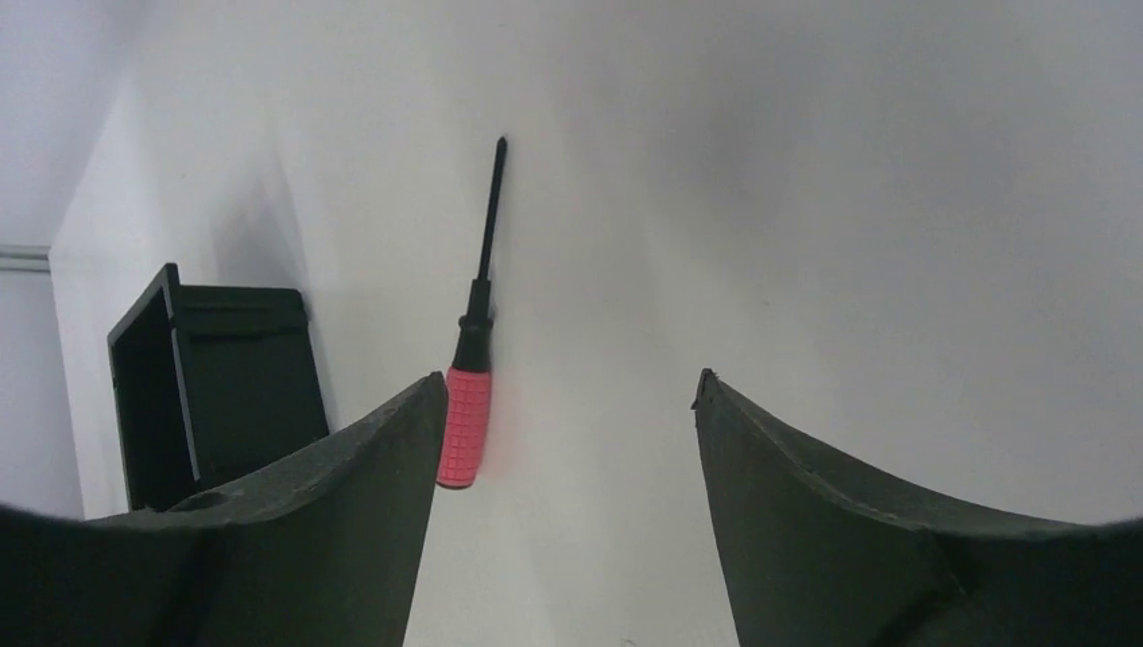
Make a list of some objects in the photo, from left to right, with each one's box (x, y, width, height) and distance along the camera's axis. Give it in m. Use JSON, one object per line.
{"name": "black plastic box", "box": [108, 264, 221, 247], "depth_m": 0.308}
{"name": "red and black screwdriver", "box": [437, 136, 71, 353], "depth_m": 0.255}

